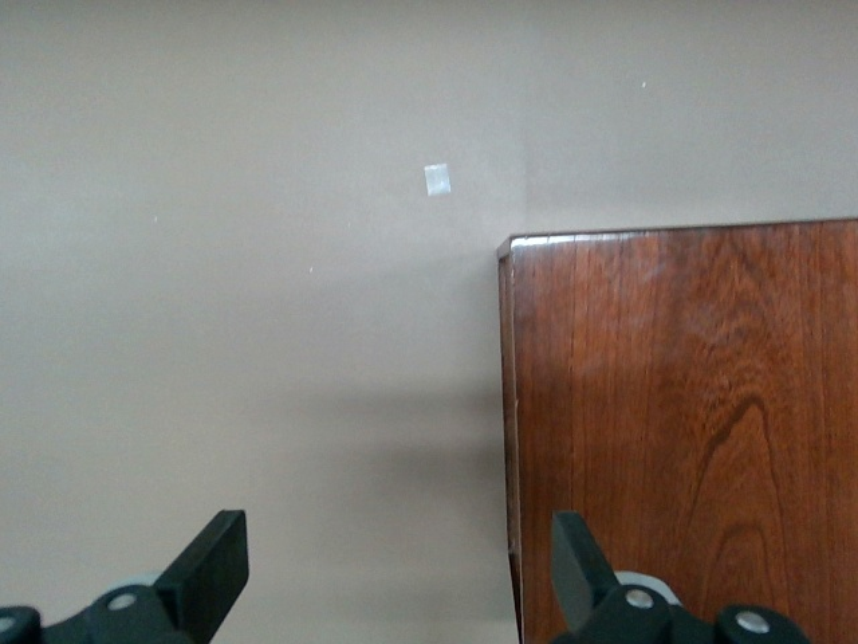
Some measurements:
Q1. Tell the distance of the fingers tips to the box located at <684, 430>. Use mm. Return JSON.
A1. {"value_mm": 259}

